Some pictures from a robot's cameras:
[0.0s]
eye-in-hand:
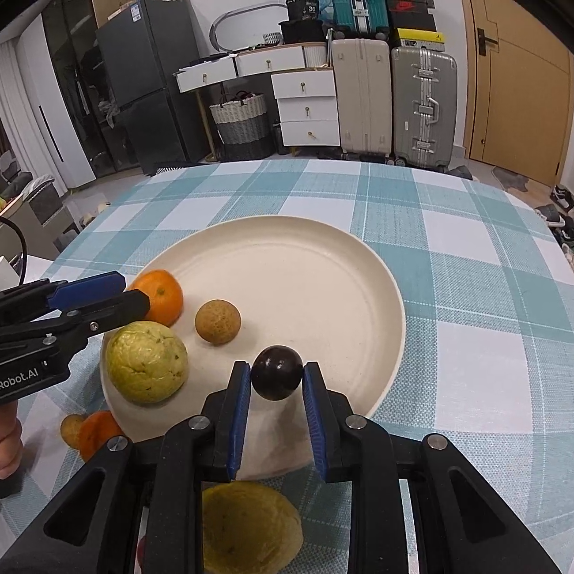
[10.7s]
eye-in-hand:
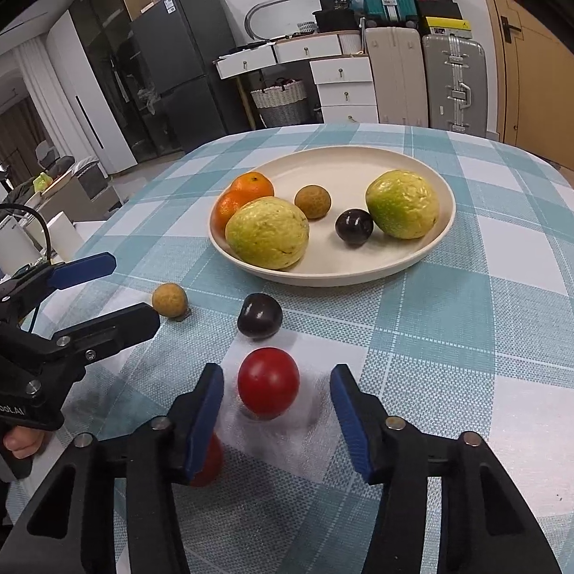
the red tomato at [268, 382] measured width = 3 cm
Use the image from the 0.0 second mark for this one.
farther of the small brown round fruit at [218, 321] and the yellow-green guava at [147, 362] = the small brown round fruit
